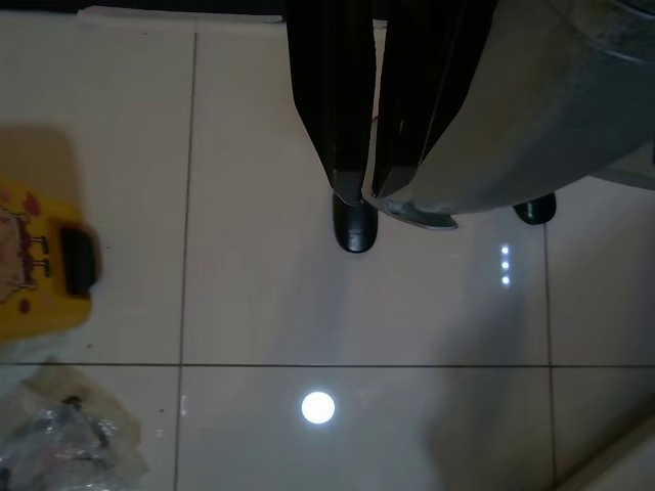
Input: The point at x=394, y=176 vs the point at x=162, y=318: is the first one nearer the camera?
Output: Yep
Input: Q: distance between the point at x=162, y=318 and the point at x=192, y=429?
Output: 17.3 centimeters
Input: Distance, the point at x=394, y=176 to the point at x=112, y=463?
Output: 65.1 centimeters
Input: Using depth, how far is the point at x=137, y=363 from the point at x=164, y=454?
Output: 14.1 centimeters
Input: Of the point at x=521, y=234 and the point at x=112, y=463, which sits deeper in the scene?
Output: The point at x=521, y=234
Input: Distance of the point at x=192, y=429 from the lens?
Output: 60.9 centimeters
